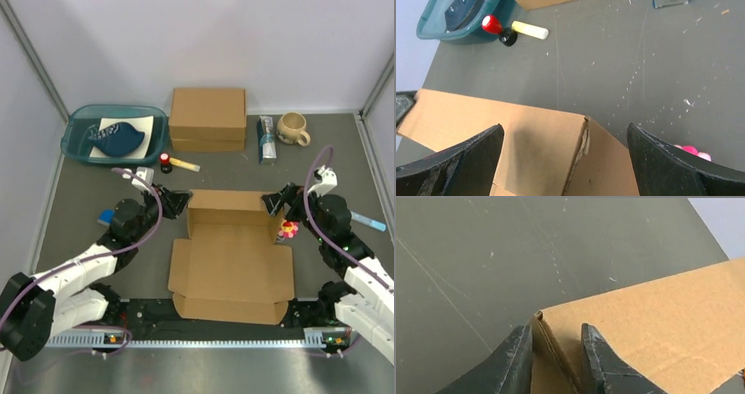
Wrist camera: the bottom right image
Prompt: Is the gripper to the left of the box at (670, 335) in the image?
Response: Yes.

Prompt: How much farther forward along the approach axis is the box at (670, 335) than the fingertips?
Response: 21mm.

